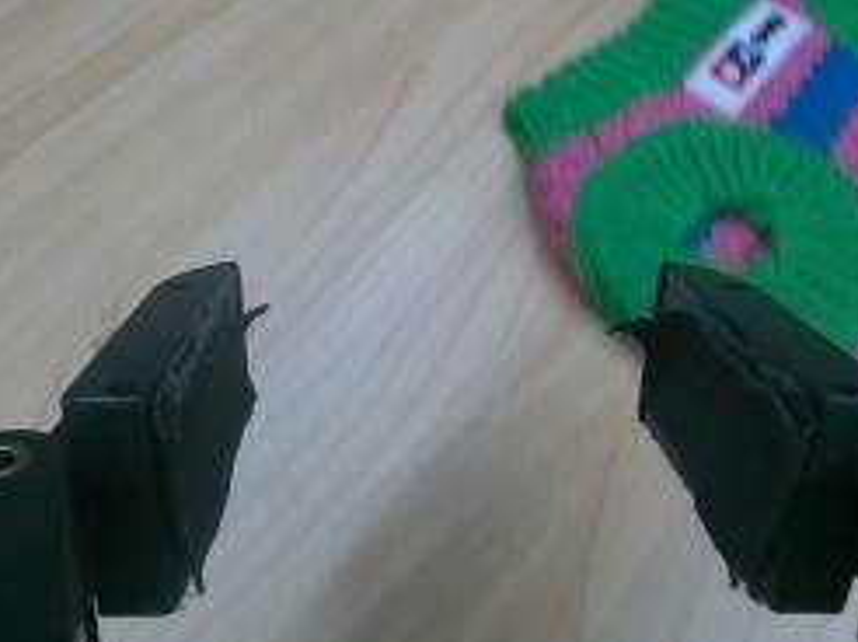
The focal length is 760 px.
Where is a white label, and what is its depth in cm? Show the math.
Location: (765, 33)
Endpoints: (726, 35), (773, 76)
Span in pixels = √((773 − 726)² + (76 − 35)²) = 62 px
Physical span ≈ 1.6 cm
Distance = focal length × physical span / span in pixels = 760 × 1.6 / 62 = 19.6 cm
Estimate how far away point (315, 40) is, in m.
0.203
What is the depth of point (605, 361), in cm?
15.6
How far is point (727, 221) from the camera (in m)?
0.165
